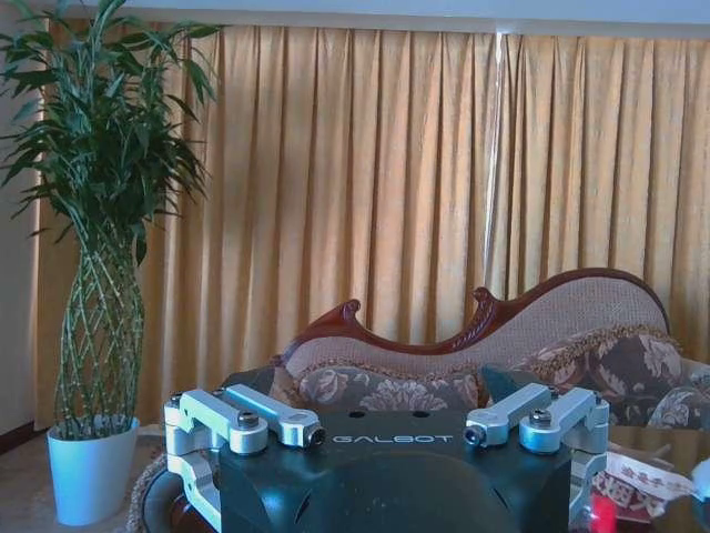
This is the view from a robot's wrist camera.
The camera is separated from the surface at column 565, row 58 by 2.42 m.
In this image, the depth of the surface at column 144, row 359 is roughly 2.43 m.
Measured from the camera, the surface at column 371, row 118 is 2.41 m away.
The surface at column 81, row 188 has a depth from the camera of 1.66 m.
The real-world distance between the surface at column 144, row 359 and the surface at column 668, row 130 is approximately 3.18 m.
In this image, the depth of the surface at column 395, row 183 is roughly 2.41 m.
